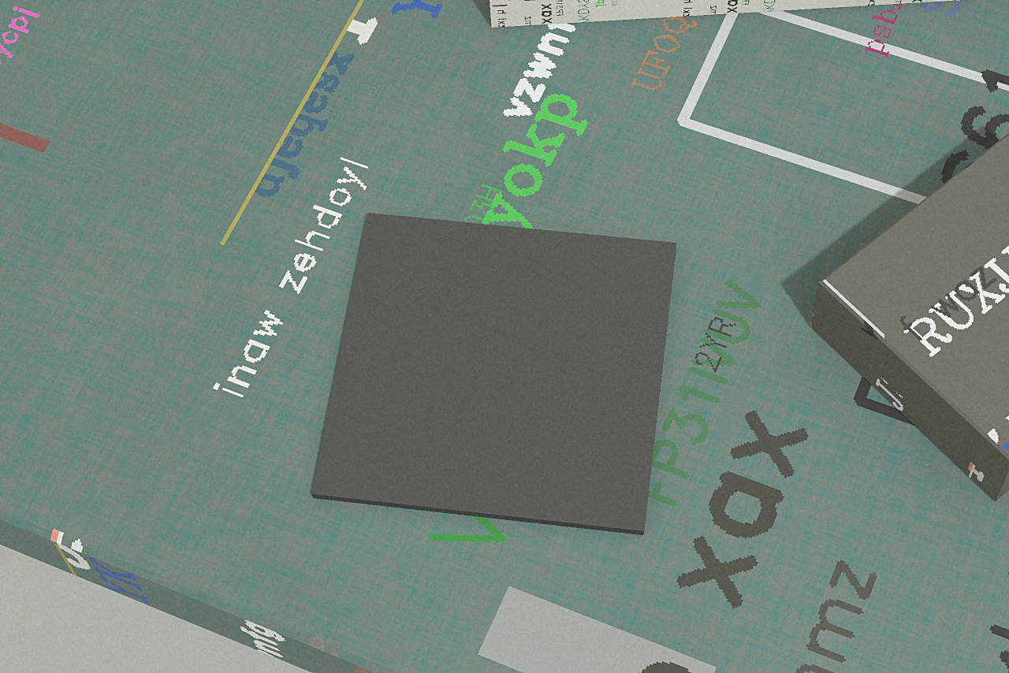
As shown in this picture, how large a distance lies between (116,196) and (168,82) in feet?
0.148

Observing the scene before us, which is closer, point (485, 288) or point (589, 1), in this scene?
point (485, 288)

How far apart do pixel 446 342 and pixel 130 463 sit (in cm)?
9.9

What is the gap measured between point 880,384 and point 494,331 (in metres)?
0.114

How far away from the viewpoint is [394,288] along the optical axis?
60.4cm

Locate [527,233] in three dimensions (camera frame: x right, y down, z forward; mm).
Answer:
(7, -31, 612)

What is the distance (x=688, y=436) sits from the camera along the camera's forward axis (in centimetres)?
58.0

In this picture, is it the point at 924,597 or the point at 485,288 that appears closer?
the point at 924,597

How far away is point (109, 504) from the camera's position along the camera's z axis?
0.577 meters

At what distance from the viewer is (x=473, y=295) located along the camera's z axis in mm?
602

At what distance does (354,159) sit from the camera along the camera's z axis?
0.631 m

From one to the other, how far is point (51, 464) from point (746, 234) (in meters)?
0.219

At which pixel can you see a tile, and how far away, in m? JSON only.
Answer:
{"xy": [500, 373], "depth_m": 0.589}

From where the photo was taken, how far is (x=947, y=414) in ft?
1.827

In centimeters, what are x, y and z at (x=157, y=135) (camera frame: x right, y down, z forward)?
(-11.1, -6.4, 63.8)

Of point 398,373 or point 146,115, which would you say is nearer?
point 398,373

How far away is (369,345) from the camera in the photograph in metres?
0.595

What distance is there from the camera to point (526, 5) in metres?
0.643
